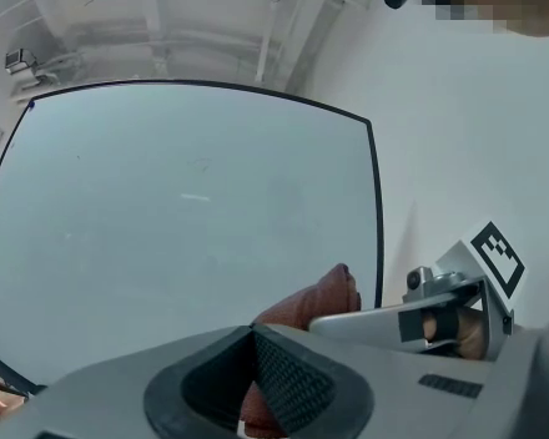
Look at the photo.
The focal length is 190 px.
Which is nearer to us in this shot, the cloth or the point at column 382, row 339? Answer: The point at column 382, row 339.
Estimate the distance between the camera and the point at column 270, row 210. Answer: 40.2 cm.
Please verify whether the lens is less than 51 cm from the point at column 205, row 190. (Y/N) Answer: Y.
